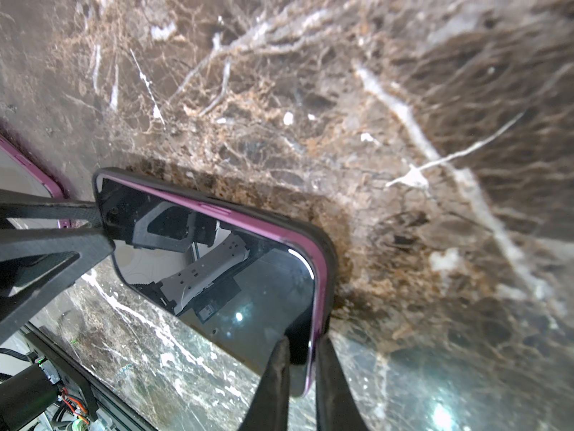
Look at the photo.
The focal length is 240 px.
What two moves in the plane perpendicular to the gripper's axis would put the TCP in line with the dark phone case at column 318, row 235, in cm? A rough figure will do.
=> right by 1, then up by 4
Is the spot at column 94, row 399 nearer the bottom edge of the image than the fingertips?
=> yes
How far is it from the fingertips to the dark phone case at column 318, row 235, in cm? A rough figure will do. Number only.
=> 4
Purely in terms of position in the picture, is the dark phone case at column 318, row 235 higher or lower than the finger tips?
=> higher
